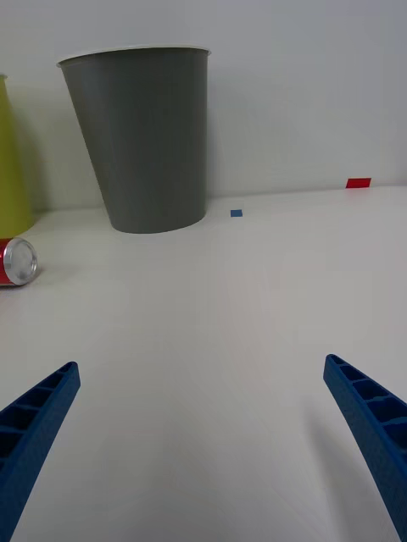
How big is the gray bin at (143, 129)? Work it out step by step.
Physical size ~ 22.9 cm
Edges: (133, 48), (133, 232)
Size in pixels = 232 - 48 = 184 px
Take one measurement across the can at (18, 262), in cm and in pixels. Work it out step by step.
Physical size ~ 5.0 cm
Edges: (18, 238), (18, 284)
Size in pixels = 284 - 238 = 46 px
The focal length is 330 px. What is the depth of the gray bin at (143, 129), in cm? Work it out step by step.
Depth = focal length * physical size / size in pixels = 330 * 22.9 / 184 = 41.1 cm
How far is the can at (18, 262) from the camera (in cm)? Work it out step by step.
Depth = focal length * physical size / size in pixels = 330 * 5.0 / 46 = 35.9 cm
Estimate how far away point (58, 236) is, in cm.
50.9
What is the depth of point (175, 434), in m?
0.19
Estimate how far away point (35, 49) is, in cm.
52.8
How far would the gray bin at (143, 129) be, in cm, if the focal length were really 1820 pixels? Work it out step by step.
Depth = focal length * physical size / size in pixels = 1820 * 22.9 / 184 = 226.5 cm
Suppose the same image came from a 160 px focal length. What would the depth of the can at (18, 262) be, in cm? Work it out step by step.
Depth = focal length * physical size / size in pixels = 160 * 5.0 / 46 = 17.4 cm
